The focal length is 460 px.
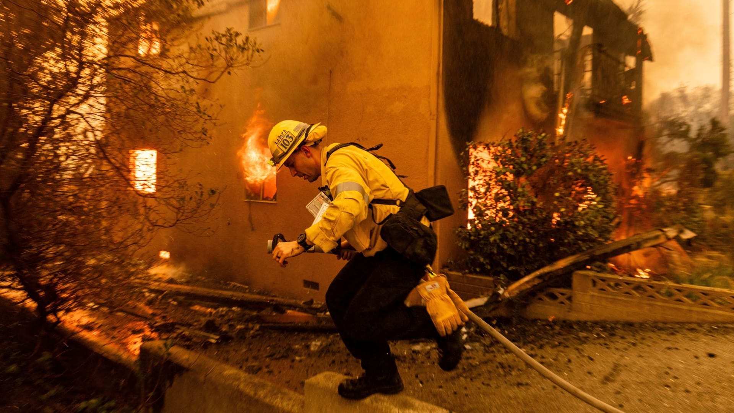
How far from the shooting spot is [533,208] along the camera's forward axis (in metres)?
5.33

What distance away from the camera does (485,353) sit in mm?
4605

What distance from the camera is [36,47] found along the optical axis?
4.36m

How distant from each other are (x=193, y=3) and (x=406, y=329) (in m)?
5.09

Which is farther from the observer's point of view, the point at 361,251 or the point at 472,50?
the point at 472,50

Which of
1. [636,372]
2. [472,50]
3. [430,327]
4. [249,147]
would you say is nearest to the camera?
[430,327]

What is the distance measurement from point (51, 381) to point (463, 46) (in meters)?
6.35

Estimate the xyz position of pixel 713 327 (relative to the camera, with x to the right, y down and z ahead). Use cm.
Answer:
(331, 116, 440)

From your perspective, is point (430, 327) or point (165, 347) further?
point (165, 347)

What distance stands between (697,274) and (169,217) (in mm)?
7698

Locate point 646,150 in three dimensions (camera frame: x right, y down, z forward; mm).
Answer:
(3961, -794, 6520)

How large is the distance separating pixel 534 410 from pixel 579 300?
2.14 m

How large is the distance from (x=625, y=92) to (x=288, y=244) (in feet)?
21.6

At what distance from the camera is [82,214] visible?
4.78 m

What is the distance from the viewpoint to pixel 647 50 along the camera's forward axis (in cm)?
687

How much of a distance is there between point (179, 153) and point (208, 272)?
3.11 m

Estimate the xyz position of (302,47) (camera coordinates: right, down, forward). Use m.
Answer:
(-1.03, -2.55, 7.38)

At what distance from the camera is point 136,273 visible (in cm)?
530

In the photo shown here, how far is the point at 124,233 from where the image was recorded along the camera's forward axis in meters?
5.25

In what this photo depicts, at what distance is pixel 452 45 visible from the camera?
20.0 ft

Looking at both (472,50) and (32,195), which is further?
(472,50)

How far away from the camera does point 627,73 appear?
7211 mm

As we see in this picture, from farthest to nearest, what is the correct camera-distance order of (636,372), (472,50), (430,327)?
(472,50) > (636,372) > (430,327)
